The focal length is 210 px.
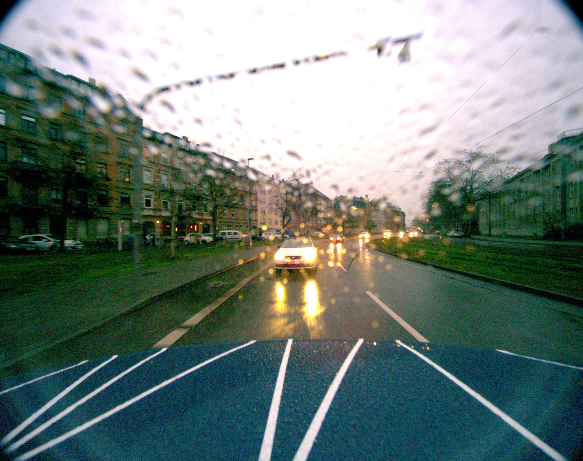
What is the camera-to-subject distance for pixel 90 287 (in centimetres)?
634

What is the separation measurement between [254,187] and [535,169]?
176 feet

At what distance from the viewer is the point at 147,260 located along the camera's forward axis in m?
12.4

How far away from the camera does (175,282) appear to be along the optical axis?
7.17m

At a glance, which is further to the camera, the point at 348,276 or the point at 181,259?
the point at 181,259

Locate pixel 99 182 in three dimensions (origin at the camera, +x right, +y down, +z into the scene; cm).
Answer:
(-2478, -612, 2699)

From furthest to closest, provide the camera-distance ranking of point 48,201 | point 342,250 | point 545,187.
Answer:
point 545,187 > point 48,201 > point 342,250

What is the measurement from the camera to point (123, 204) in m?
32.2

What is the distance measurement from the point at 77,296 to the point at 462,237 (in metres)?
52.6

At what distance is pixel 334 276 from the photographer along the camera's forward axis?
317 inches

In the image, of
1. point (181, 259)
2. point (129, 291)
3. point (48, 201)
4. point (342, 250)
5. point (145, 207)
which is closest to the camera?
point (129, 291)

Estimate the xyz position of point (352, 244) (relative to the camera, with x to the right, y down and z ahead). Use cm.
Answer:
(791, 186, 2751)

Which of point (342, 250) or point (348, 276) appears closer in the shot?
point (348, 276)

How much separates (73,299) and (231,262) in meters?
7.33

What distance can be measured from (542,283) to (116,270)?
1531cm

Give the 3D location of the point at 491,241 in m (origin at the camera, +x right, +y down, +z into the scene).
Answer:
(24.98, 1.42, 26.22)

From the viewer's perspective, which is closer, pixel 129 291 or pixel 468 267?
pixel 129 291

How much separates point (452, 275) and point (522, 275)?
205 centimetres

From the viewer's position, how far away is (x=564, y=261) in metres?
9.91

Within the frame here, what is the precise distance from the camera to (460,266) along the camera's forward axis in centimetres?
888

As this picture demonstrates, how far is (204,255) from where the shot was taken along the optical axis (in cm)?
1491

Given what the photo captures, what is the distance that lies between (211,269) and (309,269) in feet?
15.5

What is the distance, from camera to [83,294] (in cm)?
564
